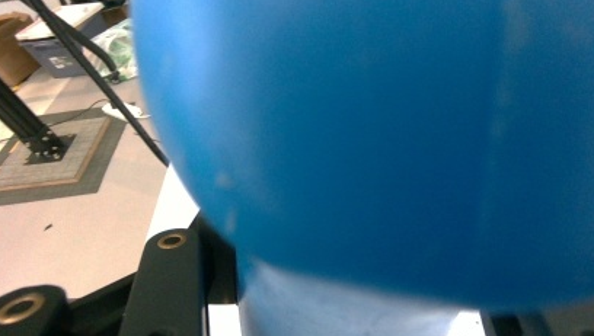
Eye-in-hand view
- Depth of pixel 69,153 from the viewer, in centimetres? No need to be exact.
- ~146 centimeters
- How far away from the viewer does pixel 173,217 sit, in centimetres? No need to be exact.
- ~35 centimeters
- Now determine: pixel 34,181 or pixel 44,40, which is farther from the camera?
- pixel 44,40
- Tell me whether pixel 85,9 is closer to the camera than pixel 18,284.
- no
- How far into the scene is pixel 88,229, counting from the camera, in centimetres? No need to be exact.
- ~119 centimeters
